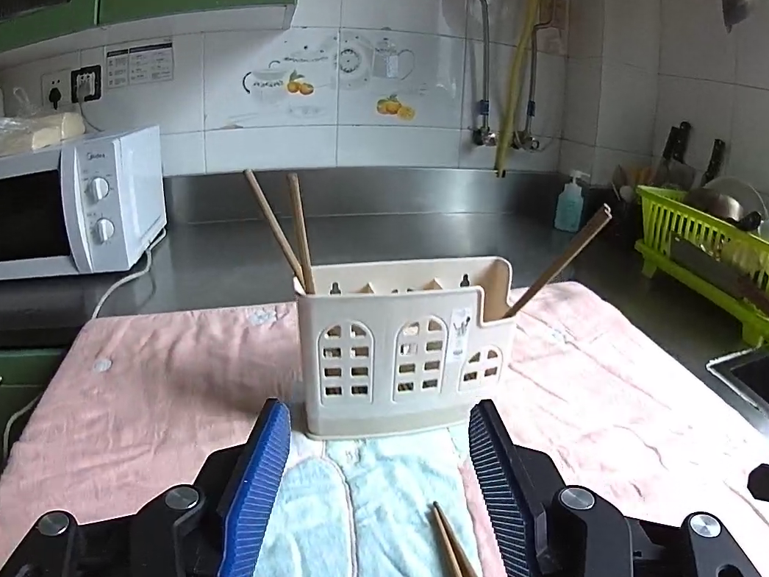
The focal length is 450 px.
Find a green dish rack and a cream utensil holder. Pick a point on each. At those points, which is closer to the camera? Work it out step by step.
Green dish rack: pixel (743, 260), depth ≈ 59.4 cm
Cream utensil holder: pixel (405, 352), depth ≈ 37.3 cm
Compare the depths: 37.3 < 59.4
Answer: cream utensil holder
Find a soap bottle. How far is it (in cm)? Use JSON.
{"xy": [570, 201], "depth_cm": 110.0}
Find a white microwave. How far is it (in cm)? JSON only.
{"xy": [59, 204], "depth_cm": 65.7}
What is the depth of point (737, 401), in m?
0.459
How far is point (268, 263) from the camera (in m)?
0.823
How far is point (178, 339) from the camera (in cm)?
53.8
